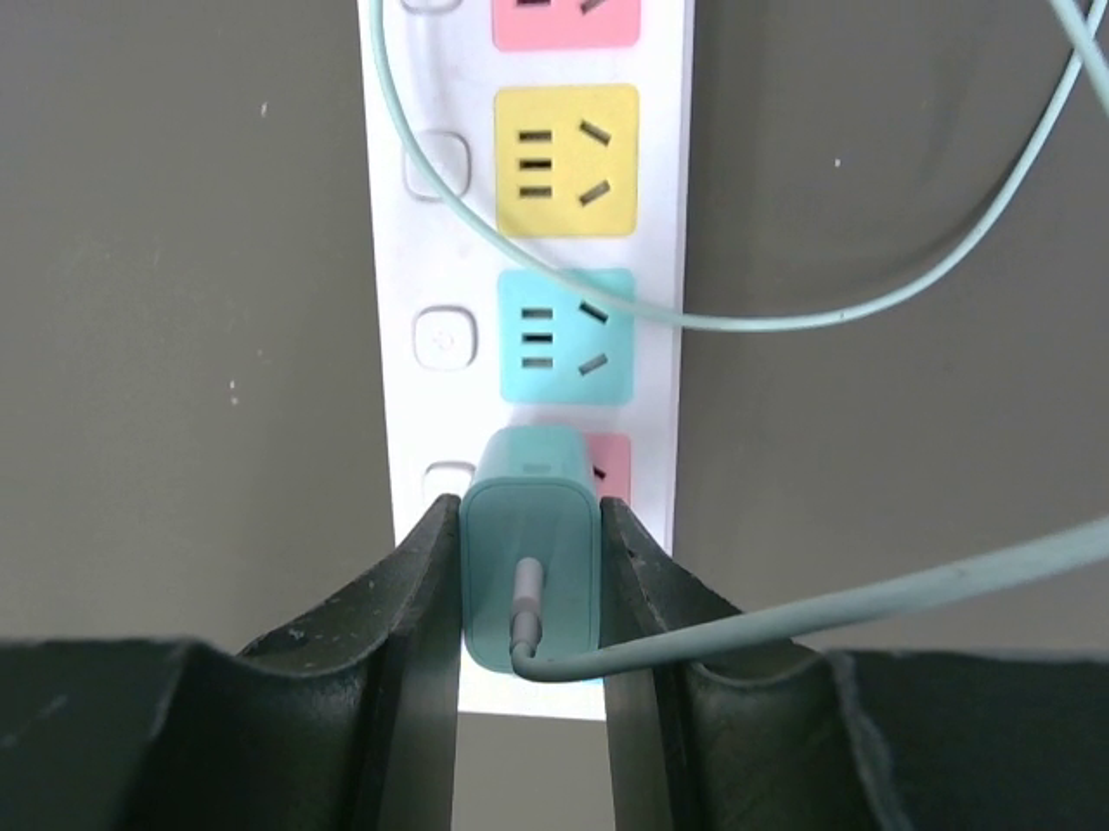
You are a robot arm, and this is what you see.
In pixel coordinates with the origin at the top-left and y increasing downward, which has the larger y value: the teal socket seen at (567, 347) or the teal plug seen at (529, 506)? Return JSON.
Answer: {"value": "the teal plug"}
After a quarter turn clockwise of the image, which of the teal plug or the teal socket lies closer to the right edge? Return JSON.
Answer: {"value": "the teal socket"}
